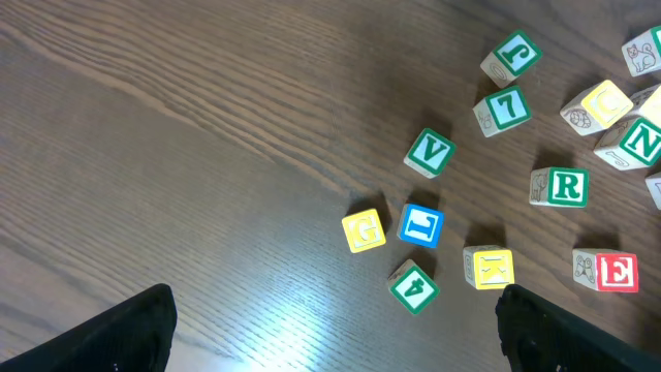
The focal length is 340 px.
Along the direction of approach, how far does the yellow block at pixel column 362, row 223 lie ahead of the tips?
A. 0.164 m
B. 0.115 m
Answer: A. 0.164 m
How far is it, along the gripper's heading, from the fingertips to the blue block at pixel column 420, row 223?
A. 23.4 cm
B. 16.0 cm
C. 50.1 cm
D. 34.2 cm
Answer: B. 16.0 cm
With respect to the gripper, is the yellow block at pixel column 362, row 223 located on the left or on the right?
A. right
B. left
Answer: A. right
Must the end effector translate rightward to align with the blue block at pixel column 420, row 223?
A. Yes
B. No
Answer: A. Yes
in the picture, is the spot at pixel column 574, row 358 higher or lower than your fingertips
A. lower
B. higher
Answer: A. lower
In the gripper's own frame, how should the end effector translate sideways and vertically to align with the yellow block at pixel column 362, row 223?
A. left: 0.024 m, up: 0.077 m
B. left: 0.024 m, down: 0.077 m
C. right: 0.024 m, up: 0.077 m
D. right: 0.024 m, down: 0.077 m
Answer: D. right: 0.024 m, down: 0.077 m
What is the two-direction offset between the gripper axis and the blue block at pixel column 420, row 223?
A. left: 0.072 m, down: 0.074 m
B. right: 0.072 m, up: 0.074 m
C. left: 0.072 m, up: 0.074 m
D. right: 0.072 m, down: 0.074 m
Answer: D. right: 0.072 m, down: 0.074 m
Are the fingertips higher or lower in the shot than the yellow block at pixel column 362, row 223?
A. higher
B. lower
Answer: B. lower
